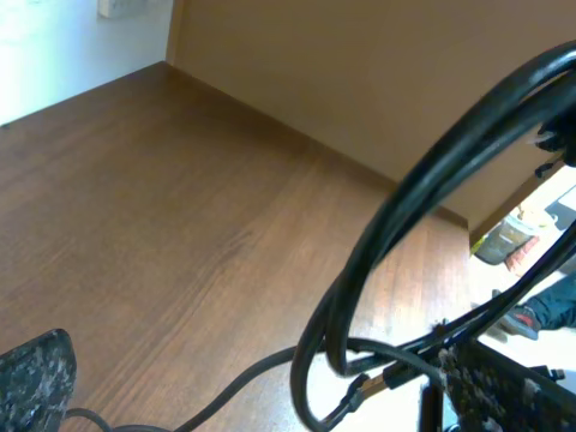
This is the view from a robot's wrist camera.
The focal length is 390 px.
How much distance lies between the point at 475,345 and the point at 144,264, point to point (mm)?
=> 468 millimetres.
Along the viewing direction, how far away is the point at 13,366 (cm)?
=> 7.0 centimetres.
